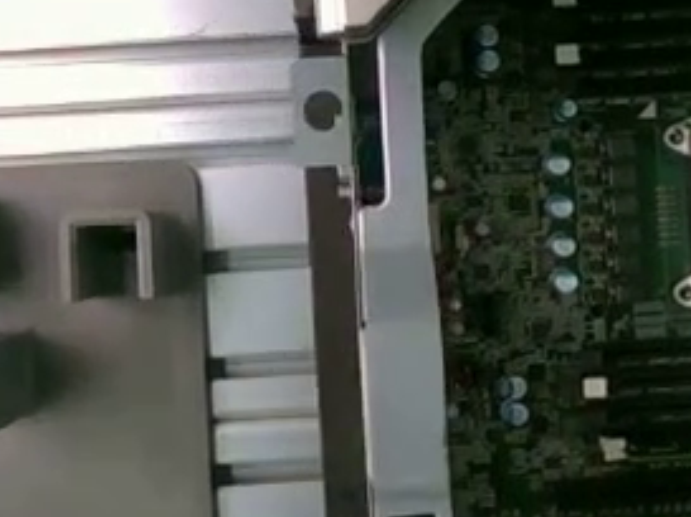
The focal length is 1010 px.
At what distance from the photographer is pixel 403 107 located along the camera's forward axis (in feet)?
0.73

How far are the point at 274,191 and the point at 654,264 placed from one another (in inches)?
5.56

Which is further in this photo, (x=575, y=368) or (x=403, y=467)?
(x=575, y=368)

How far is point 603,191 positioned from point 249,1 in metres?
0.15

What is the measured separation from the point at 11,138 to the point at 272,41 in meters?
0.10

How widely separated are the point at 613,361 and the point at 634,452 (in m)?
0.03

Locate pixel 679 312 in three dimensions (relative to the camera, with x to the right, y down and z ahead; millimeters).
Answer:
(120, 19, 359)

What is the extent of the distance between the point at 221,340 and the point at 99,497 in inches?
2.84

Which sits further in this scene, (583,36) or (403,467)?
(583,36)

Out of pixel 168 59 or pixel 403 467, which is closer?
pixel 403 467

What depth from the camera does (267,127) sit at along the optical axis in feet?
1.24

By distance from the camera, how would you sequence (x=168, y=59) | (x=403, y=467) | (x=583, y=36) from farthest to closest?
(x=168, y=59), (x=583, y=36), (x=403, y=467)

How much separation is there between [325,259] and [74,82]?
11.7cm

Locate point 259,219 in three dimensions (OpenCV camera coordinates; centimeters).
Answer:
(-3.2, -1.5, 37.8)

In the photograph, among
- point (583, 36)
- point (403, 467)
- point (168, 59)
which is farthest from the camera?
point (168, 59)

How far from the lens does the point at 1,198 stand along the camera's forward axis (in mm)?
375

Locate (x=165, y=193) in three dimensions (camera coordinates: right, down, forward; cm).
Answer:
(-6.6, -2.4, 37.4)

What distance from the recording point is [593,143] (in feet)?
1.17

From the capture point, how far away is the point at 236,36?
375mm

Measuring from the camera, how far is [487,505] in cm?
36.2

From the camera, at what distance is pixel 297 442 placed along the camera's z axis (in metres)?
0.38

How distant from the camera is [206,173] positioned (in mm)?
378

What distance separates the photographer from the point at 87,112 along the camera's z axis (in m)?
0.38
